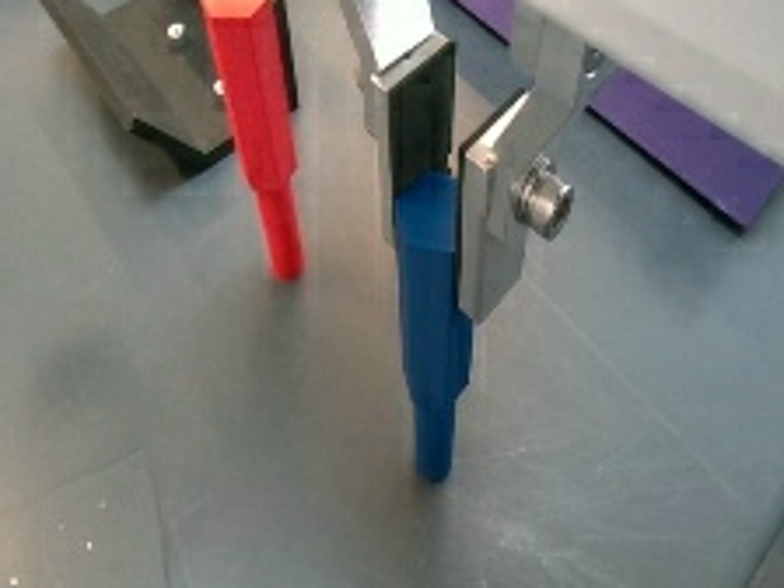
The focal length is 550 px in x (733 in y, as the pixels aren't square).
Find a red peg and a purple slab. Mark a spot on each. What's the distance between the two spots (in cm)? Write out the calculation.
Red peg: at (239, 15), depth ~ 16.8 cm
Purple slab: at (708, 159), depth ~ 27.7 cm
Difference in the image plane ~ 20.3 cm
Depth difference = 27.7 - 16.8 = 10.9 cm
Straight-line distance = sqrt(difference in the image plane**2 + depth difference**2) = sqrt(20.3**2 + 10.9**2) = 23.0 cm
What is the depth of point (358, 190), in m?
0.28
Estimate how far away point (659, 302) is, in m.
0.26
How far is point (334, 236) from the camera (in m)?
0.27
